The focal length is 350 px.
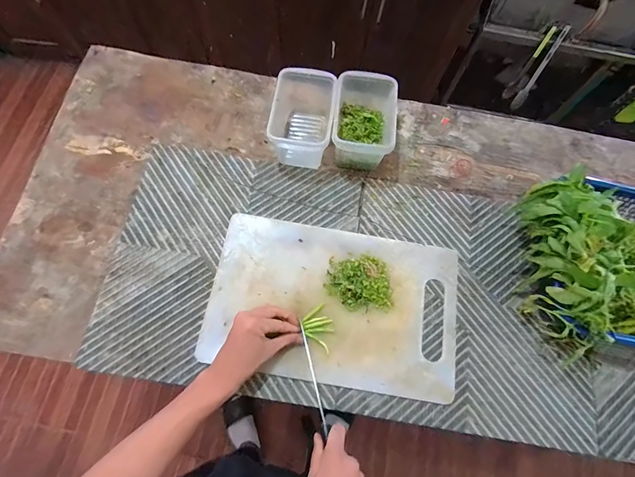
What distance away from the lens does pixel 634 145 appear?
719 mm

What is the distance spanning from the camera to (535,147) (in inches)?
27.43

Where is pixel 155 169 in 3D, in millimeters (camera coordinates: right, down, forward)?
(-299, -127, 646)

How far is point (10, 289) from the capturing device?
56.5 centimetres

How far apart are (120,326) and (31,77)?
176.8cm

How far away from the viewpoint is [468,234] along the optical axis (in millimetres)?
627

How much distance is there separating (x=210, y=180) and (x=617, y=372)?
0.747 metres

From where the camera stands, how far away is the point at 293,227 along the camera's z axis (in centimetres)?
61.5

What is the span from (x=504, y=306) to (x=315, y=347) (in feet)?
1.066

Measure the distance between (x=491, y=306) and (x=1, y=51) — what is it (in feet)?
7.468

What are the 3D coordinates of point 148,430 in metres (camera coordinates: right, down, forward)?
(-0.198, 0.225, 0.409)

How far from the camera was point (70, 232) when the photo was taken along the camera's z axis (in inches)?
23.64

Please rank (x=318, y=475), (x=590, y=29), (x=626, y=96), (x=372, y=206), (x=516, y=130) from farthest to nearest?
(x=626, y=96) > (x=590, y=29) > (x=516, y=130) > (x=372, y=206) > (x=318, y=475)

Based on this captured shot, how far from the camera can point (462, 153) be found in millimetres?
689

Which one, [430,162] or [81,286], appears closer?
[81,286]

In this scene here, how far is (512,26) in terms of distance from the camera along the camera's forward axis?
1.141 m

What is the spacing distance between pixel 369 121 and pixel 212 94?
32.2cm

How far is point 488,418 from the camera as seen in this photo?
0.525 meters

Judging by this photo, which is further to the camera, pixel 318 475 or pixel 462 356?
pixel 462 356

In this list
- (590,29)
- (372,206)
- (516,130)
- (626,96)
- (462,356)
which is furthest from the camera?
(626,96)

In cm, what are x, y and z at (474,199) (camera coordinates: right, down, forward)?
(29.1, -7.3, 64.9)

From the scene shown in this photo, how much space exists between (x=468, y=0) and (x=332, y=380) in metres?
1.232

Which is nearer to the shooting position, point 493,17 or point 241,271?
point 241,271
